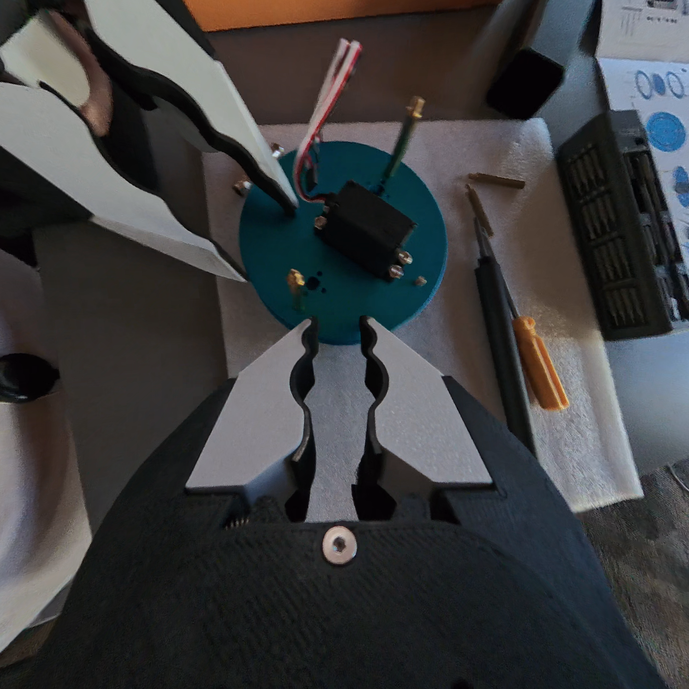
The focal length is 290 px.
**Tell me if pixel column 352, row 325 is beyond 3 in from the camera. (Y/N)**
Y.

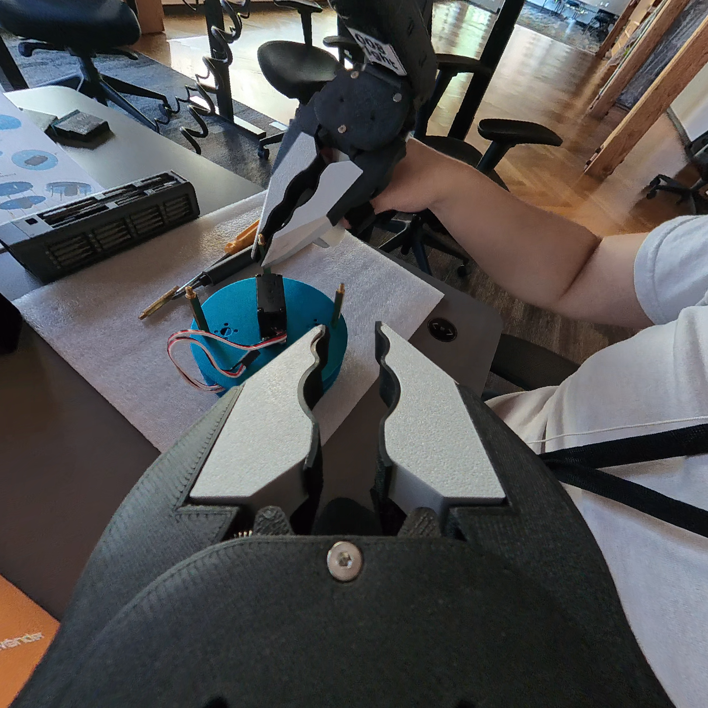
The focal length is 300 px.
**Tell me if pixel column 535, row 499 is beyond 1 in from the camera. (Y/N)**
Y.

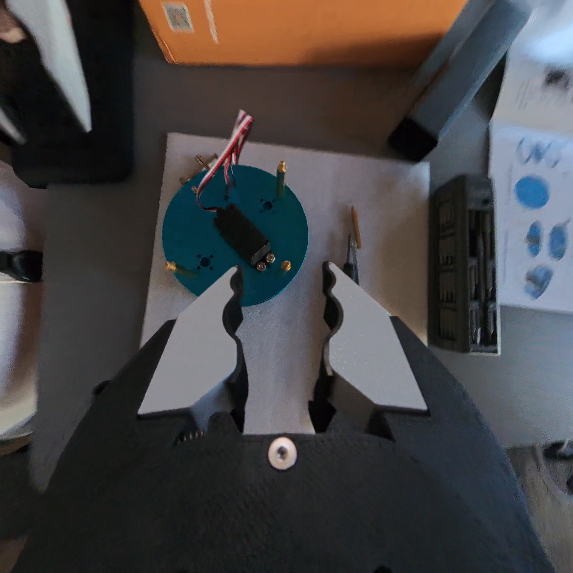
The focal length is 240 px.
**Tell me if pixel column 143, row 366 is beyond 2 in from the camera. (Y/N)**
Y.

